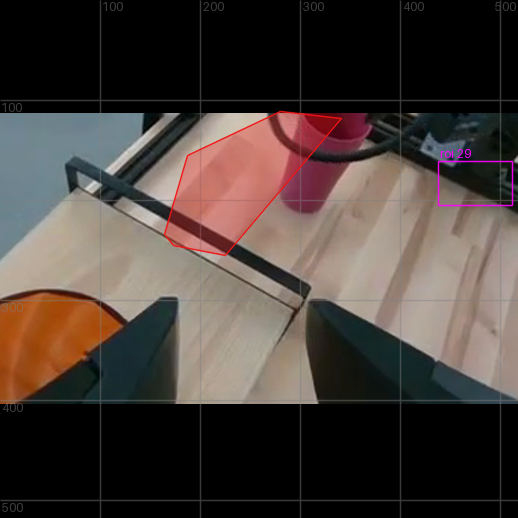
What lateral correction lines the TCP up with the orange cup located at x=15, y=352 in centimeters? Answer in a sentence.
That's 9.9 centimetres to the left.
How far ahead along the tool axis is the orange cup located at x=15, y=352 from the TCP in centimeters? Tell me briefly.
Something like 10.5 centimetres.
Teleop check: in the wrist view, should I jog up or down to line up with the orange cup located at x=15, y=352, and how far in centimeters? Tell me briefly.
8.0 centimetres down relative to the gripper axis.
